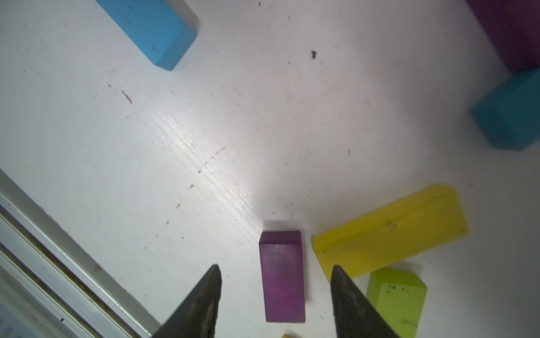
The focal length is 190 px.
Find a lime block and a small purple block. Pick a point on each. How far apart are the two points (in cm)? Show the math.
Lime block: pixel (394, 298), depth ≈ 12.6 cm
Small purple block: pixel (281, 274), depth ≈ 12.8 cm
Offset in the image plane ≈ 7.6 cm
Depth offset = 12.8 - 12.6 = 0.2 cm
Total distance = sqrt(offset in the image plane^2 + depth offset^2) = sqrt(7.6^2 + 0.2^2) = 7.6 cm
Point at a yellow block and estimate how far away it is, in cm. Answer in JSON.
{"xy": [388, 231], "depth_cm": 11.7}
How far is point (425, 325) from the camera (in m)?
0.142
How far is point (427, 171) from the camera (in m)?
0.121
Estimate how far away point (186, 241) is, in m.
0.147
